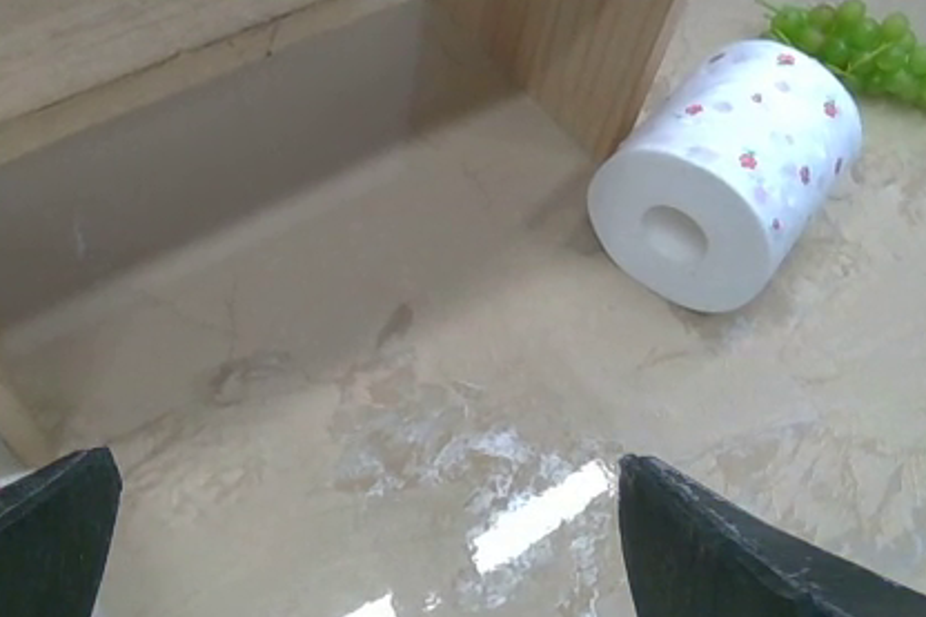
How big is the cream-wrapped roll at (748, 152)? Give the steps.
Actual span ≈ 15.3 cm
Edges: (637, 278), (825, 67)
Span in pixels = √((825 - 637)² + (278 - 67)²) = 283 px
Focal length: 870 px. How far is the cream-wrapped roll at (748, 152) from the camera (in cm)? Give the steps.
Distance from the camera = focal length · actual span / span in pixels = 870 · 15.3 / 283 = 47.0 cm
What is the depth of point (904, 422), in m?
0.488
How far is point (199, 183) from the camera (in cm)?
52.8
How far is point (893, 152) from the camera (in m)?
0.597
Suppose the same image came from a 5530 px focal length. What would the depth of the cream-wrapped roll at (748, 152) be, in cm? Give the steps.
Distance from the camera = focal length · actual span / span in pixels = 5530 · 15.3 / 283 = 299.0 cm
